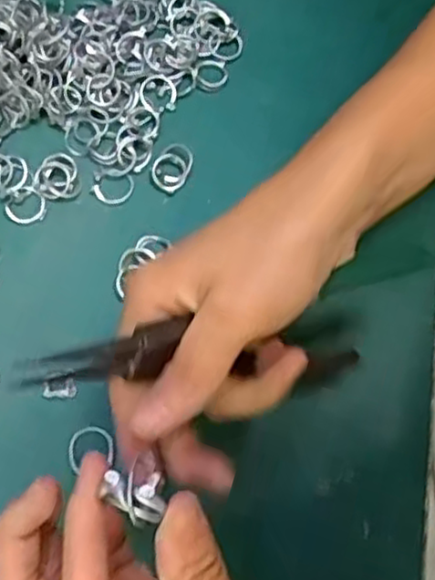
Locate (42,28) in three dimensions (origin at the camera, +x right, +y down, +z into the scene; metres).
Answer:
(-0.100, -0.150, 0.392)

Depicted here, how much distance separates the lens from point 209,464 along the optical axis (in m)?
0.273

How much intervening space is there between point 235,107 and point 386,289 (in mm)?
141

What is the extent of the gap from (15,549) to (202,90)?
0.268 m

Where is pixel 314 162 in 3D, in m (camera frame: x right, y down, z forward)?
(0.036, -0.049, 0.272)

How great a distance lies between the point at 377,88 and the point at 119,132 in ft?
0.515

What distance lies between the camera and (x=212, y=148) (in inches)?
15.84

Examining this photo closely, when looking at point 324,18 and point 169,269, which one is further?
point 324,18

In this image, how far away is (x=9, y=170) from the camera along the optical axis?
15.28 inches

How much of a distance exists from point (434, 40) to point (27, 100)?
21.9cm

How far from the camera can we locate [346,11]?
44.7 centimetres

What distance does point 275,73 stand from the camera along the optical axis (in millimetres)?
428

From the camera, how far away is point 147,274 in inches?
10.25

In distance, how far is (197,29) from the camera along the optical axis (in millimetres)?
417

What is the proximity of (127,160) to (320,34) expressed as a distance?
0.511 ft

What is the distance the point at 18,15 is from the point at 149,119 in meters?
0.100

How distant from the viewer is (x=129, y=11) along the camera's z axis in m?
0.413

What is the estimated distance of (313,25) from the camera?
443mm

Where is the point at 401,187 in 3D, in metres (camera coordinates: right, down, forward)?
(0.075, -0.043, 0.297)
